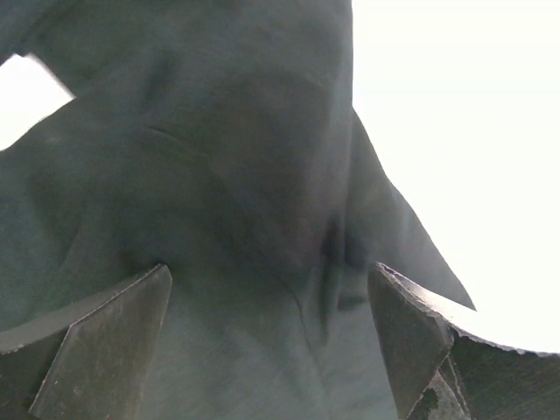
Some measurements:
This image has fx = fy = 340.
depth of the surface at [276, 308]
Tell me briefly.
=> The distance from the camera to the surface at [276, 308] is 15.5 cm.
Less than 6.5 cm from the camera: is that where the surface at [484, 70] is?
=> No.
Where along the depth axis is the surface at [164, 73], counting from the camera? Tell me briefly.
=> Measured from the camera, the surface at [164, 73] is 11.5 cm away.
